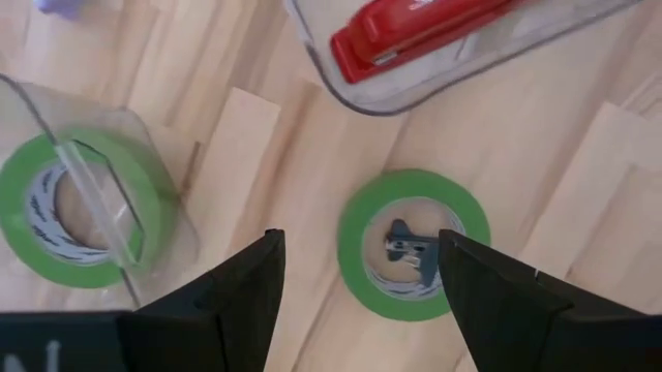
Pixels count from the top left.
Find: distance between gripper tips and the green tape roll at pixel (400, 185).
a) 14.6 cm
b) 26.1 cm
a
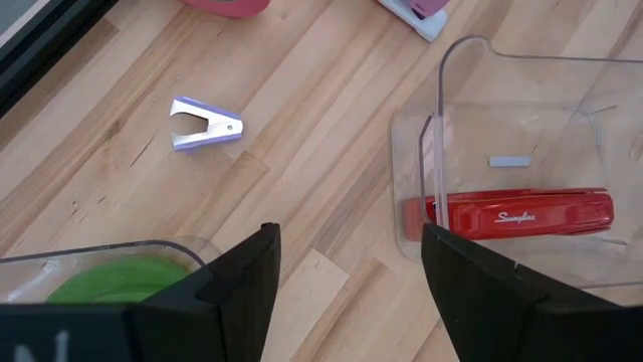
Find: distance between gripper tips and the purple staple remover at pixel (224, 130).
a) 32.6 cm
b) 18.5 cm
b
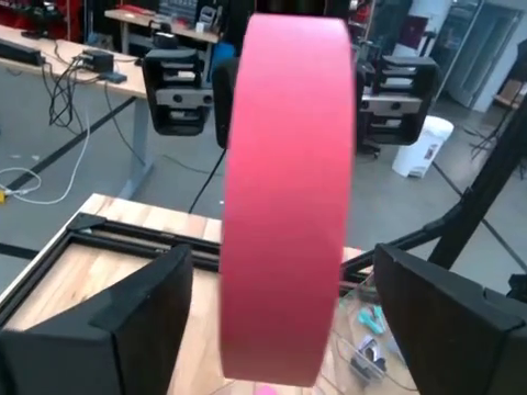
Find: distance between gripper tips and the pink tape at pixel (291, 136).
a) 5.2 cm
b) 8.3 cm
a
